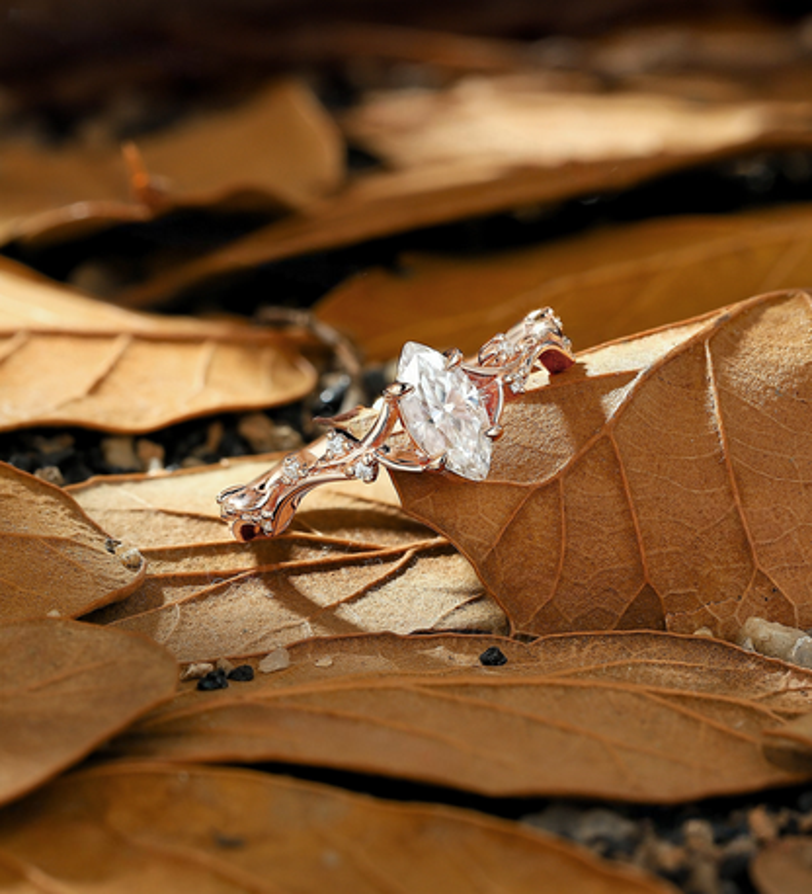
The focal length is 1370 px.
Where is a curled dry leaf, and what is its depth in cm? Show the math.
Position in the image: (284, 570)
Opposite edges: (88, 512), (502, 613)
Span in the image = sqrt((502 - 88)^2 + (613 - 512)^2) = 426 px
True span: about 2.3 cm
Depth = focal length * true span / span in the image = 1370 * 2.3 / 426 = 7.4 cm
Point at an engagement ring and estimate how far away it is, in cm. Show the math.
Position in the image: (412, 426)
Opposite edges: (233, 524), (568, 340)
Span in the image = sqrt((568 - 233)^2 + (524 - 340)^2) = 382 px
True span: about 2.1 cm
Depth = focal length * true span / span in the image = 1370 * 2.1 / 382 = 7.5 cm
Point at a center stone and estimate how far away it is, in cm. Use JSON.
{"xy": [444, 412], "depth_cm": 7.4}
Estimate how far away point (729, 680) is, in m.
0.065
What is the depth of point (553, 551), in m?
0.070
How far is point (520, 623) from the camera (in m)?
0.070
